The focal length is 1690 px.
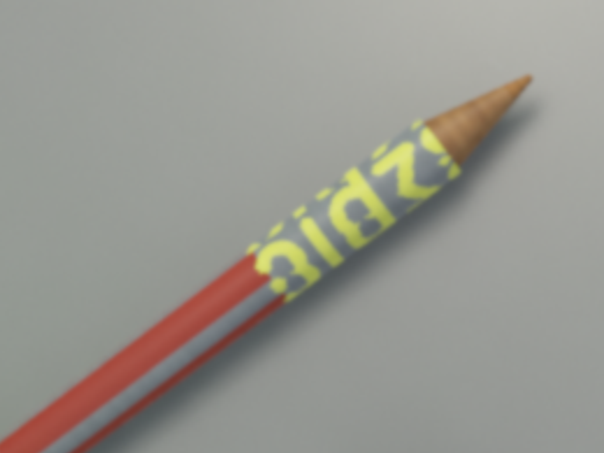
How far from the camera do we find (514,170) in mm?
245

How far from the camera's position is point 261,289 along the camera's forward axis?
241 mm

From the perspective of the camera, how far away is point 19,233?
26.3 centimetres

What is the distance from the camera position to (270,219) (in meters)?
0.25

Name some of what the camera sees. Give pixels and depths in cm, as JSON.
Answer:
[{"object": "pen", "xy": [228, 303], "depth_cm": 24.1}]

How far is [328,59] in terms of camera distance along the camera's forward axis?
0.26 m
